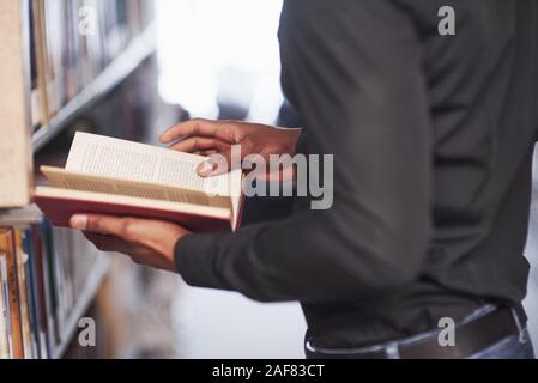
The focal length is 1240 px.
The red book cover near column 118, row 210 sits 4.3 ft from the camera.
The camera sees the open book near column 139, row 186 at a depth of 4.3 ft.
Measured from the camera, pixel column 385, row 14 is 3.8 ft away.
In this image, the depth of pixel column 391, row 141 is roughly 3.8 ft.
The open book near column 139, row 186 lies at a distance from the red book cover near column 118, row 210 of about 0.1 ft.
Measured from the camera, pixel column 428, row 326 is 4.2 ft away.
In this image, the depth of pixel column 333, row 193 is roughly 3.9 ft.
